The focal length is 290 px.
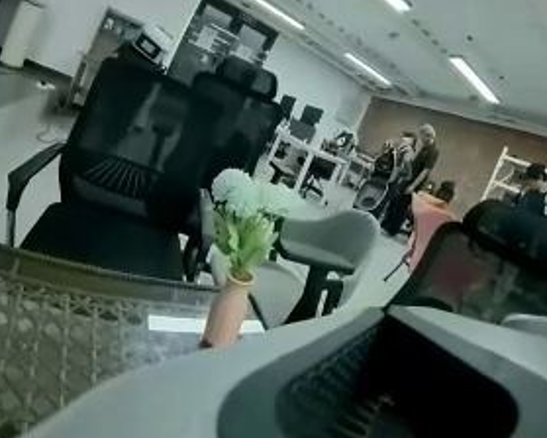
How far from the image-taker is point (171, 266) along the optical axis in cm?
101.9

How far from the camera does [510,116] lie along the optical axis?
3.48m

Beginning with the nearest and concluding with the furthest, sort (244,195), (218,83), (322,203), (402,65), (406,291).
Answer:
(244,195) < (406,291) < (218,83) < (322,203) < (402,65)

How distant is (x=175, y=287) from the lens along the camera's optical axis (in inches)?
23.82

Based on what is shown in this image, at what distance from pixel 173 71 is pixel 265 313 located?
4724 millimetres

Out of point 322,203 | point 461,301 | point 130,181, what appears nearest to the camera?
point 461,301

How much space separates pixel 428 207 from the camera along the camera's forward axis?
1892 millimetres

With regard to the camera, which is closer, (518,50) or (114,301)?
(114,301)

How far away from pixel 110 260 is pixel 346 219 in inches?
33.97

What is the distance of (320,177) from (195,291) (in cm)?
358.2

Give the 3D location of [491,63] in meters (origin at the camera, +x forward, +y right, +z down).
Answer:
(2.847, 2.786, -2.041)

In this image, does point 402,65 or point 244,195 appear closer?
point 244,195

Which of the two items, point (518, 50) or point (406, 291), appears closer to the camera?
point (406, 291)

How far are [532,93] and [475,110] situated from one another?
41.86 inches

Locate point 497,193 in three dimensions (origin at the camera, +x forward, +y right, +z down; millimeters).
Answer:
(3580, 3277, -283)

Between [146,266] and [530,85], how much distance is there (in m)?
4.55

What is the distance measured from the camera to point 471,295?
29.72 inches

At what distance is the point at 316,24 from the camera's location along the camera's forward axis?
4231mm

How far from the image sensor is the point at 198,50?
176.80 inches

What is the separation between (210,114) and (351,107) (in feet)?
13.70

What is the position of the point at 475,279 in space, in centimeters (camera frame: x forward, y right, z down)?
(76.9, 59.4, 21.2)

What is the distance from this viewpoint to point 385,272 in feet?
9.04

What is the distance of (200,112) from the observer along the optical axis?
3.661 ft
